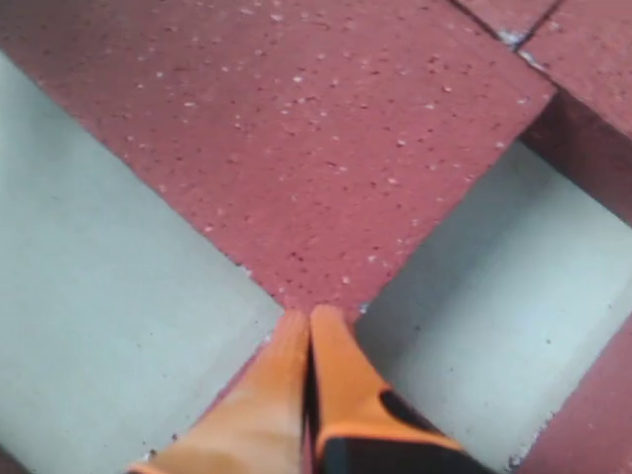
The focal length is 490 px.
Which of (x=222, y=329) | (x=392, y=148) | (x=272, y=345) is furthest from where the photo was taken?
(x=222, y=329)

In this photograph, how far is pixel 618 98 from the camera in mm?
166

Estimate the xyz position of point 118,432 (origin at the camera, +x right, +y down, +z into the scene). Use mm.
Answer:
(-80, 80, 205)

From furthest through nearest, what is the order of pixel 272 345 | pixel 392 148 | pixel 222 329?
pixel 222 329, pixel 392 148, pixel 272 345

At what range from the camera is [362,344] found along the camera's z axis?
20.6 centimetres

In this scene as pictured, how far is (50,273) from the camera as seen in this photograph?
210 millimetres

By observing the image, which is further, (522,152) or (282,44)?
(522,152)

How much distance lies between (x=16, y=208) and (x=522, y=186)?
0.714ft

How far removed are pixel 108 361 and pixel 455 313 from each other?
0.478 ft

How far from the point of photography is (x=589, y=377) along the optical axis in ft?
0.65

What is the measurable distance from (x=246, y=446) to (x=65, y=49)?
15.8cm

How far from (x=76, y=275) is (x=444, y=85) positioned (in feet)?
0.55

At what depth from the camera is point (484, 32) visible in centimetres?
16.8

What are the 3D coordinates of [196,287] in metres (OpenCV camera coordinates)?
(-0.050, 0.021, 0.209)

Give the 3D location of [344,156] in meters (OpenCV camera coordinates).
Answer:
(0.010, -0.027, 0.164)

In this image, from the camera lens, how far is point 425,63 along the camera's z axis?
6.60 inches

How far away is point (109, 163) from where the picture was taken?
0.21 metres

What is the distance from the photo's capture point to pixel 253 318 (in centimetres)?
20.7

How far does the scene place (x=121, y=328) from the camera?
20.8cm

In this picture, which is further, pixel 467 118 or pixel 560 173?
pixel 560 173

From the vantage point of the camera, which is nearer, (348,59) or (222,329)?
(348,59)

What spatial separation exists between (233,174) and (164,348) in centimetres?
8.7

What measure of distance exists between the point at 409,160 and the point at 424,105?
0.066 feet
